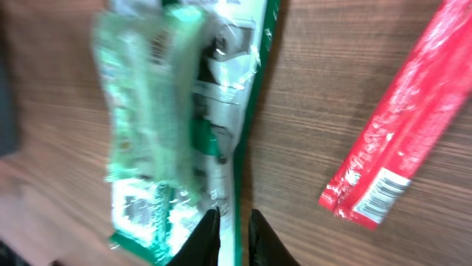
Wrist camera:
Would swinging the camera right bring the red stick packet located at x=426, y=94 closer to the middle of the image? yes
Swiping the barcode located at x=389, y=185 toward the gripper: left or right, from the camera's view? left
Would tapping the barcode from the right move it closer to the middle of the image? yes
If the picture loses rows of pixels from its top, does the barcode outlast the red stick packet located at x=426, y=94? yes
